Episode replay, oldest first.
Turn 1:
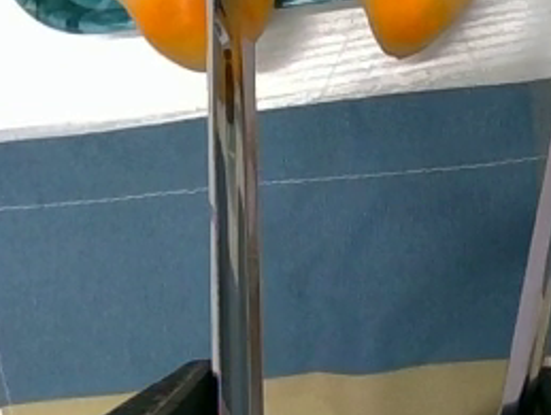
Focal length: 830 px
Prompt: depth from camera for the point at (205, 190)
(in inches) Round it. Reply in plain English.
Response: Measured from the camera, the point at (205, 190) is 10 inches away.

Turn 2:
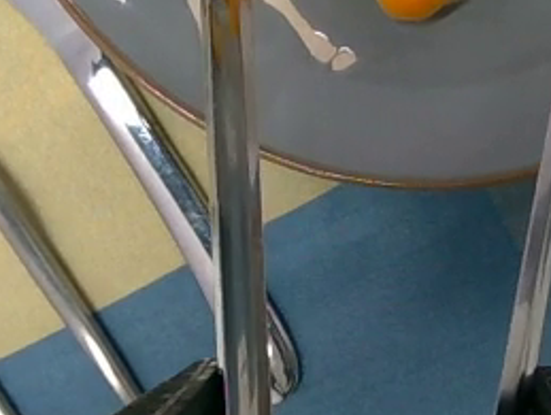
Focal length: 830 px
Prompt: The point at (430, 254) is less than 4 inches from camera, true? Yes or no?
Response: No.

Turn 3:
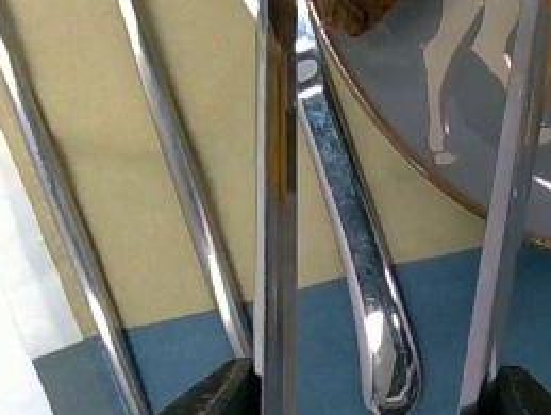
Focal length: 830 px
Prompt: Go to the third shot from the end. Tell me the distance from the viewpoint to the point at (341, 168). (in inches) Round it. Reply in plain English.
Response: The camera is separated from the point at (341, 168) by 10 inches.

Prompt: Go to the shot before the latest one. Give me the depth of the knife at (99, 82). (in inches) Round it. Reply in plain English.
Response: The estimated depth of the knife at (99, 82) from the camera is 10 inches.

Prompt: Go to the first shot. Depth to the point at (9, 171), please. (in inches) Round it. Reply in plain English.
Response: The estimated depth of the point at (9, 171) from the camera is 11 inches.

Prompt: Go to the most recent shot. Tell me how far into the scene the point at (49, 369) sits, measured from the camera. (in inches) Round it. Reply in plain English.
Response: The photo places the point at (49, 369) at a depth of 11 inches.

